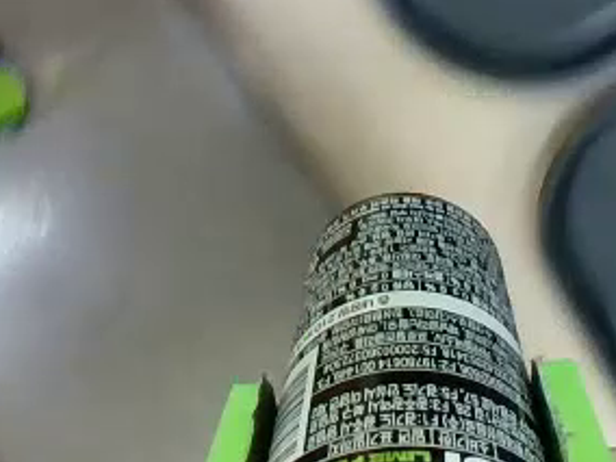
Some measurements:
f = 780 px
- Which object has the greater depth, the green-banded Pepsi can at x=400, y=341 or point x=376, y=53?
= point x=376, y=53
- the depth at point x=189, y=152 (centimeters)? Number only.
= 31.1
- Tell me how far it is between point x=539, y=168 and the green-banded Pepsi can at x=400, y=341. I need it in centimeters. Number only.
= 19.2
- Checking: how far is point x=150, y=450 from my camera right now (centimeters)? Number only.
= 38.3
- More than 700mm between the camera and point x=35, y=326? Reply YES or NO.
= NO.
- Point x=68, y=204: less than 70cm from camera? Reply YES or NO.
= YES.
